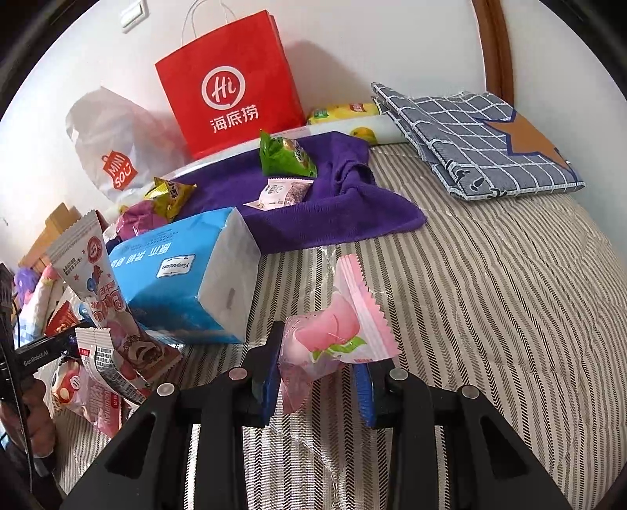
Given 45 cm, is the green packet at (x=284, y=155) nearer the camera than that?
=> yes
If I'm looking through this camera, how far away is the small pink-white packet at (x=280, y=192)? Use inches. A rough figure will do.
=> 9 in
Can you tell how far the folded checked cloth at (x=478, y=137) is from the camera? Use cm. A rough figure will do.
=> 25 cm
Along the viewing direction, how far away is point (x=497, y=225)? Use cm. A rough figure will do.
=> 17 cm
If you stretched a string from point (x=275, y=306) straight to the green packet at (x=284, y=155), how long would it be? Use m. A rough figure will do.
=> 0.20 m
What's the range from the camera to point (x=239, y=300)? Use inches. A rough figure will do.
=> 6 in
